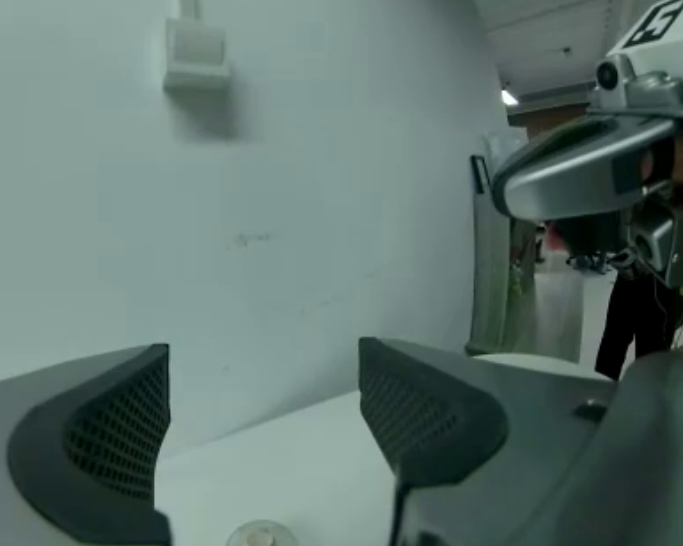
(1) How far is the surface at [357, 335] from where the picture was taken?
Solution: 60.3cm
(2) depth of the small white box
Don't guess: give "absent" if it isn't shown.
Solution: 22.4cm
